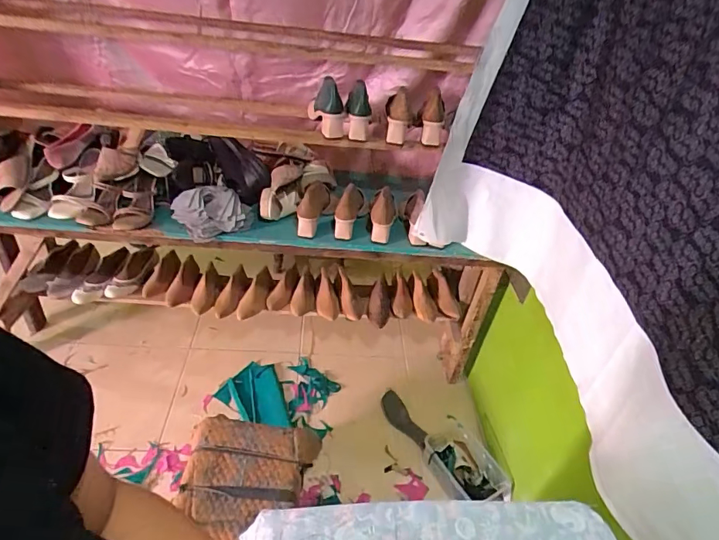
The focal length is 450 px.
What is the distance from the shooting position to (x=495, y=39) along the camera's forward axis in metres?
1.069

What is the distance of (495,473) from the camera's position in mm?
1380

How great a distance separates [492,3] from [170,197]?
1120 millimetres

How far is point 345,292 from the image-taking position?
1.635 metres

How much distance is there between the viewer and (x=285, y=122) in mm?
1330

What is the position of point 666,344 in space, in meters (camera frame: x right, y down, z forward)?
(0.473, 0.115, 0.699)

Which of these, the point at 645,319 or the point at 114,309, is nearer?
the point at 645,319

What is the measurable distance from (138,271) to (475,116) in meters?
1.205

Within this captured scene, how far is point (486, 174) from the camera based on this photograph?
3.988 ft

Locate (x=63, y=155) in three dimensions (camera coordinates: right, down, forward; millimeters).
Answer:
(-822, -319, 1259)

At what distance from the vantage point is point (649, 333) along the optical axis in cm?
74.9

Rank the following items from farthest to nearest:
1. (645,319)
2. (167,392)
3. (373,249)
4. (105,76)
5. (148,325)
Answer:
(148,325) → (167,392) → (105,76) → (373,249) → (645,319)

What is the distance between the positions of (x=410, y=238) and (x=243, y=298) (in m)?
0.657

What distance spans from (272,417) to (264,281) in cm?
46.6

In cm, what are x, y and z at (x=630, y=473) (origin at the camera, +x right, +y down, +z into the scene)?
(41.7, 31.3, 69.7)

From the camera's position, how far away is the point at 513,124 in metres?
1.149

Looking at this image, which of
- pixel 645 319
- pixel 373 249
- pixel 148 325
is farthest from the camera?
pixel 148 325

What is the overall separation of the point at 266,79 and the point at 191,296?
794 mm

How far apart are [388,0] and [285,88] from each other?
418mm

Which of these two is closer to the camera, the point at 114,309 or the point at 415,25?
the point at 415,25

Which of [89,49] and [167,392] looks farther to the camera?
[167,392]

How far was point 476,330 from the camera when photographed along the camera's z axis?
152.0cm

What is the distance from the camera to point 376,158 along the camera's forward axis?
1.551m
